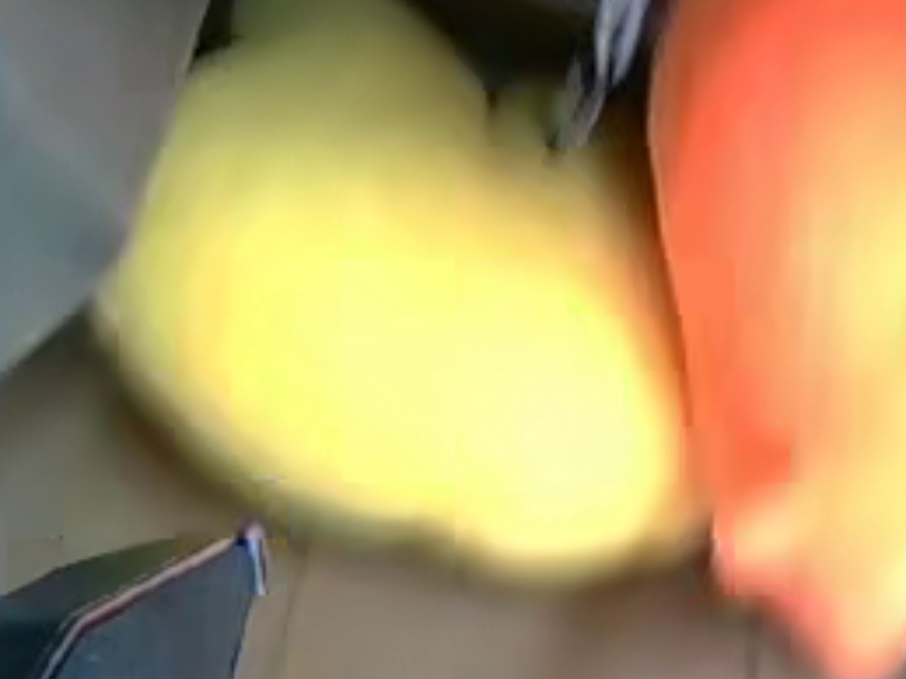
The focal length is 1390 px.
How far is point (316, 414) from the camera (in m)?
0.163
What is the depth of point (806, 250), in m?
0.159
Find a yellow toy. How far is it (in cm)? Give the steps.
Pixel: (383, 337)
Endpoints: (299, 523), (547, 150)
Span in pixels = sqrt((547 - 299)^2 + (523 - 150)^2) = 448 px
True span ≈ 5.8 cm
Depth = focal length * true span / span in pixels = 1390 * 5.8 / 448 = 18.0 cm
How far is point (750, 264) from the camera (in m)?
0.162
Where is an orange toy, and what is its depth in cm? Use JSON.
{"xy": [855, 253], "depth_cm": 15.8}
